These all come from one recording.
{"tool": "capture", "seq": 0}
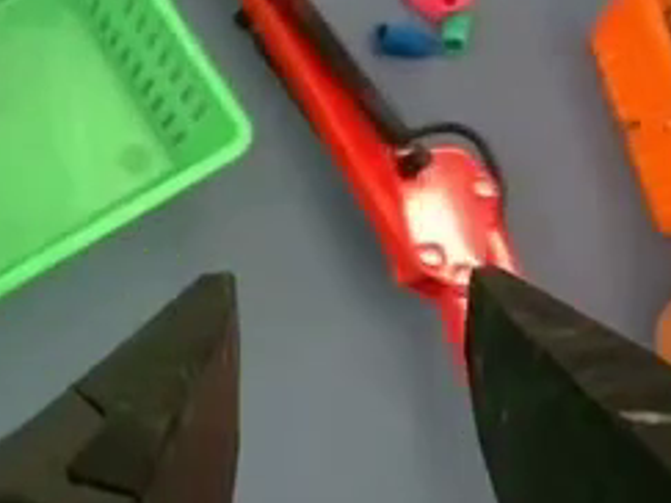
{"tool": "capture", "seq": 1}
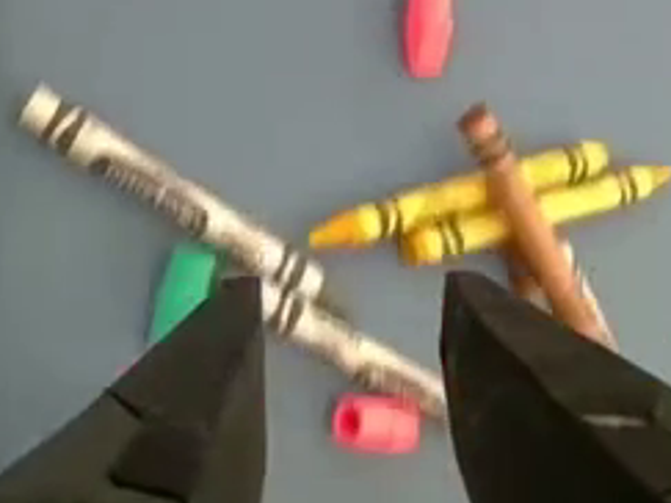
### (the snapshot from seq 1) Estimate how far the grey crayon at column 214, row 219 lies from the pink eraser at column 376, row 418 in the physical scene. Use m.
Around 0.060 meters

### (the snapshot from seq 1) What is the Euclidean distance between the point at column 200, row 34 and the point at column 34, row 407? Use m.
Around 0.091 meters

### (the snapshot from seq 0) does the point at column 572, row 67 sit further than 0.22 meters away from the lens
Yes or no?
Yes

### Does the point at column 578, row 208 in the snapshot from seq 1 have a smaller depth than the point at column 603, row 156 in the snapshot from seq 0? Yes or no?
Yes

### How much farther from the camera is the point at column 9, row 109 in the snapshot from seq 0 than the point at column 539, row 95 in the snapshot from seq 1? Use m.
0.053 meters

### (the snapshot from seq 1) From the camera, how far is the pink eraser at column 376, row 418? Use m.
Around 0.214 meters

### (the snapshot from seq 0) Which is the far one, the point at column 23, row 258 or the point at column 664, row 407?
The point at column 23, row 258

